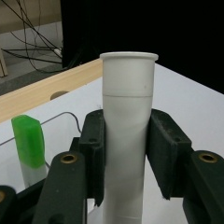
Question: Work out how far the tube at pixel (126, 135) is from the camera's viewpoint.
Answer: Looks like 8.9 centimeters.

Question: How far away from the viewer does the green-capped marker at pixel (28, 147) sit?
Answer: Estimated at 15.9 centimeters.

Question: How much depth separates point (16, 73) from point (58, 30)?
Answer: About 41.9 centimeters.

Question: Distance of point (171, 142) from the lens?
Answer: That's 7.4 centimeters.

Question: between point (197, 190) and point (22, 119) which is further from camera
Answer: Point (22, 119) is farther.

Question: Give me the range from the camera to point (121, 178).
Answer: 9.0 centimeters or so.

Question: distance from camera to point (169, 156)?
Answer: 7.5 centimeters or so.

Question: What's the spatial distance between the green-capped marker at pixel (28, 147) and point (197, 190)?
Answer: Somewhere around 13.2 centimeters.

